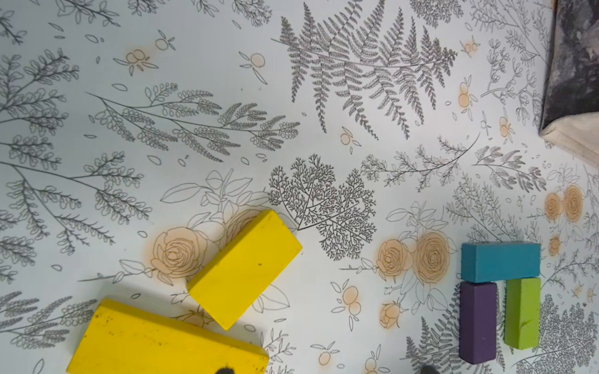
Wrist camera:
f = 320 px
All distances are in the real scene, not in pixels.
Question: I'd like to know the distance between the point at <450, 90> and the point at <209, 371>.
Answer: 10.2 inches

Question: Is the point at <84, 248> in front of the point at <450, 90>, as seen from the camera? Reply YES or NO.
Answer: YES

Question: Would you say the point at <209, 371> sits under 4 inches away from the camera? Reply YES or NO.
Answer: NO

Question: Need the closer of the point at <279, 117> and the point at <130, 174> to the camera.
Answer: the point at <130, 174>

